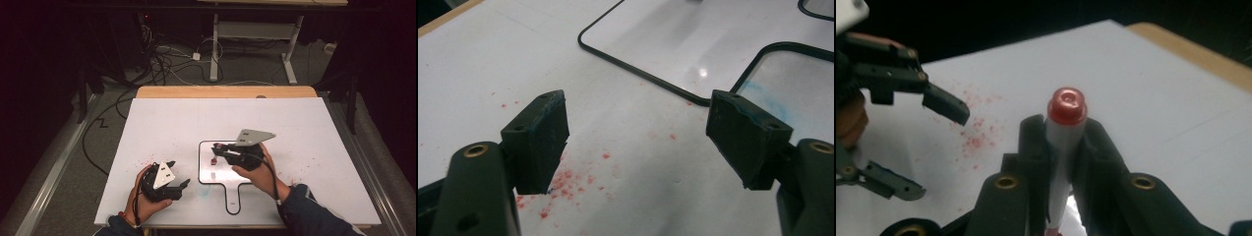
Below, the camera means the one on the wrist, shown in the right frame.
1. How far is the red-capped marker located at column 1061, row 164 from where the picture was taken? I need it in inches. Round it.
Looks like 4 inches.
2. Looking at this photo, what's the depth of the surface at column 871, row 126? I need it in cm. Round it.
The surface at column 871, row 126 sits about 29 centimeters away.
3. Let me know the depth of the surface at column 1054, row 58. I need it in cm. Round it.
About 41 centimeters.
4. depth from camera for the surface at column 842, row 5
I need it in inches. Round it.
I'd say 6 inches.
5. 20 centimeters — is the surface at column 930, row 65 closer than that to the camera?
nope
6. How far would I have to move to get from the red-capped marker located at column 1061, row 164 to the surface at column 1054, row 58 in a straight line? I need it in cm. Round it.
34 centimeters
